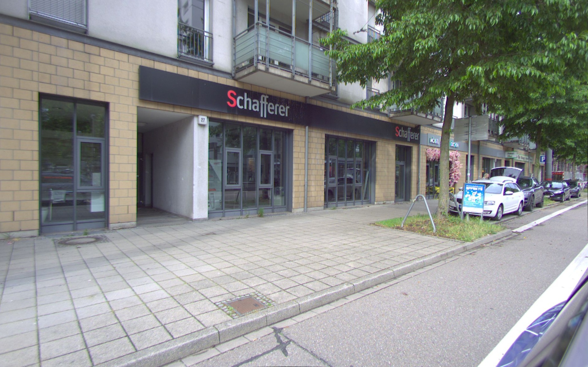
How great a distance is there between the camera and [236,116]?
949cm

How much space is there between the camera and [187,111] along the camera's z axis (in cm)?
849

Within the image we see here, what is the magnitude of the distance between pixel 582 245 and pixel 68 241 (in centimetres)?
1131

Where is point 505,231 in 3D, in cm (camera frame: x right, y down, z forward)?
(601, 139, 848)

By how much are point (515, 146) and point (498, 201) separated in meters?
22.6

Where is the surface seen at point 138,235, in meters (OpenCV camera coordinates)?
(-3.38, 1.18, 6.77)

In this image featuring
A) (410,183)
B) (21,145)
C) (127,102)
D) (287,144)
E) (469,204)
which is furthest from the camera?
(410,183)

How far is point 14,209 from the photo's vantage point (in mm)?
6198

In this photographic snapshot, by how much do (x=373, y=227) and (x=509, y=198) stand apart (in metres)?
7.14

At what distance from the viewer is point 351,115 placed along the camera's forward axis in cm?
1287

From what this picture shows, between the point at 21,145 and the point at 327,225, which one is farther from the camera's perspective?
the point at 327,225

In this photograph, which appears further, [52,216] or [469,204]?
[469,204]

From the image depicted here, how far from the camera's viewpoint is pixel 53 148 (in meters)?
8.99

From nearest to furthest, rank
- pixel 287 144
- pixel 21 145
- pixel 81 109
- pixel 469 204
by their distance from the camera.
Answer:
pixel 21 145, pixel 81 109, pixel 469 204, pixel 287 144

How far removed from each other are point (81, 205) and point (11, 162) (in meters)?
2.80

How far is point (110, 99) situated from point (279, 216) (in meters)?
5.64

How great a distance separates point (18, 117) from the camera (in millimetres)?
6198

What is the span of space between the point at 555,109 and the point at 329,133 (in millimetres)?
14707

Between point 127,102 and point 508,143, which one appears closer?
point 127,102

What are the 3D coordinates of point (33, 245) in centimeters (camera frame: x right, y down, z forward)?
(-483, 119, 573)

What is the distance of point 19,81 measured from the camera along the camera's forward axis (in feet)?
20.3

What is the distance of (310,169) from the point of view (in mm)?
11608

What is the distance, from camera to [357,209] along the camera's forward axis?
12589 mm
